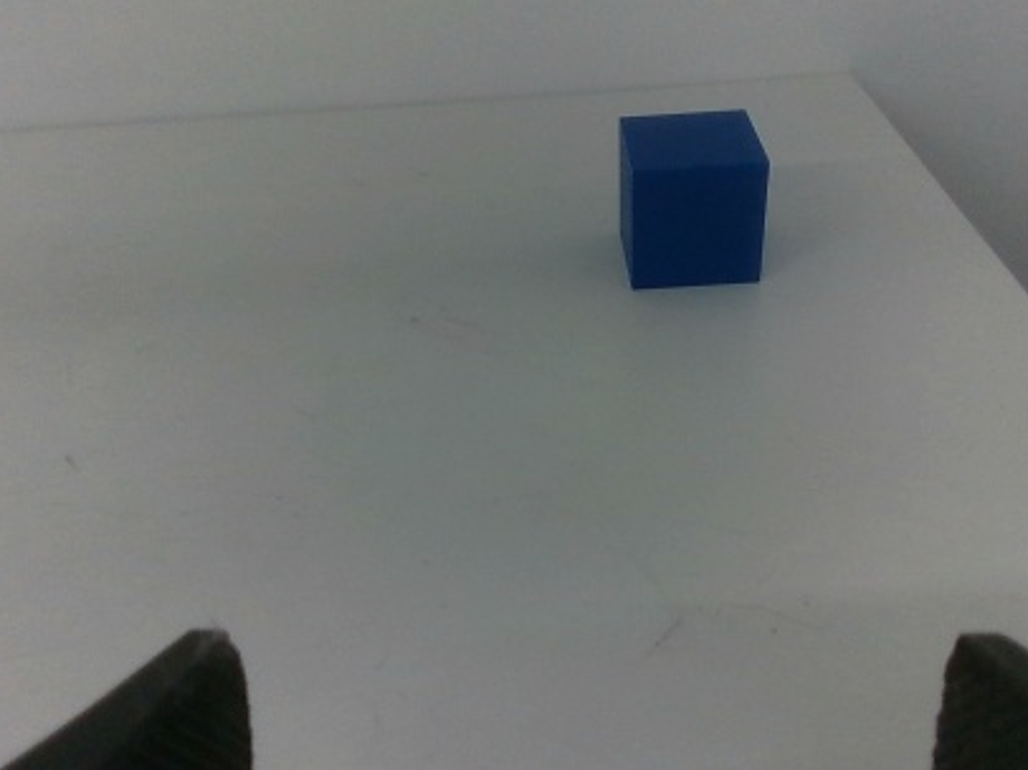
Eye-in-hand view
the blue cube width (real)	5.4 cm
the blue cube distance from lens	42.2 cm
